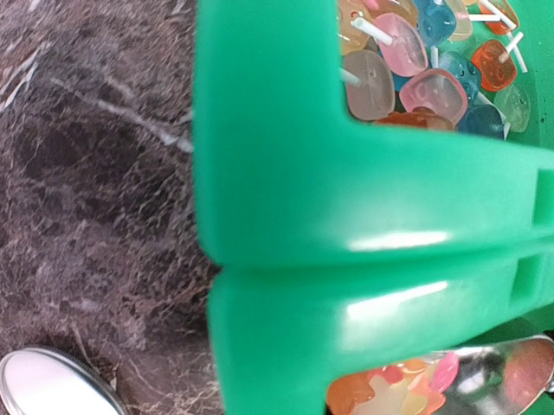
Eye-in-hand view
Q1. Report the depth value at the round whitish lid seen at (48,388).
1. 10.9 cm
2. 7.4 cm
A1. 1.

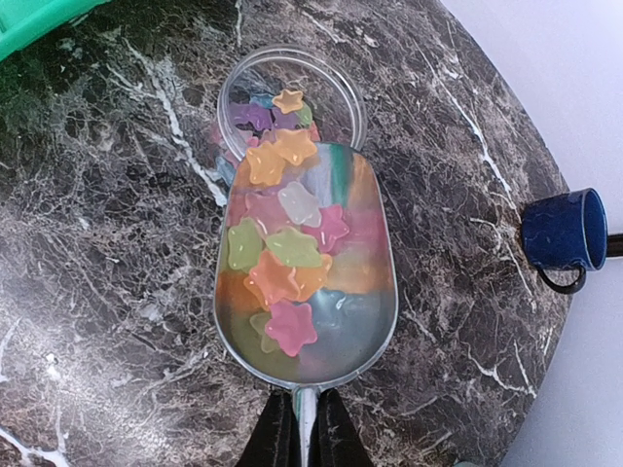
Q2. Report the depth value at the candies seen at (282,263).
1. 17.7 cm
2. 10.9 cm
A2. 2.

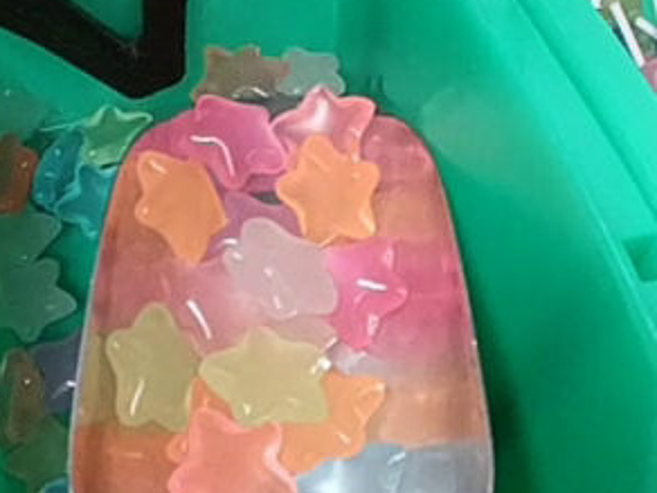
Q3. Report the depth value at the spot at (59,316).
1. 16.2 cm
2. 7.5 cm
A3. 1.

